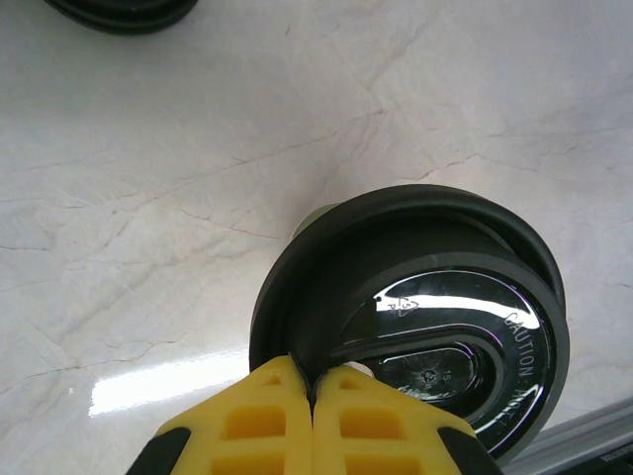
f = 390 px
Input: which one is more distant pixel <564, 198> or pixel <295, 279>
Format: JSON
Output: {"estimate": "pixel <564, 198>"}
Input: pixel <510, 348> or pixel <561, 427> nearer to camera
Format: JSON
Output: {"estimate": "pixel <510, 348>"}
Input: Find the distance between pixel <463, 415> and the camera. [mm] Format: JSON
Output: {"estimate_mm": 100}
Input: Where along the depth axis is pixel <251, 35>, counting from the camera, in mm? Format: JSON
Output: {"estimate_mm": 221}
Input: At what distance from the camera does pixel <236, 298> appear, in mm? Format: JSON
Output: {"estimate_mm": 239}
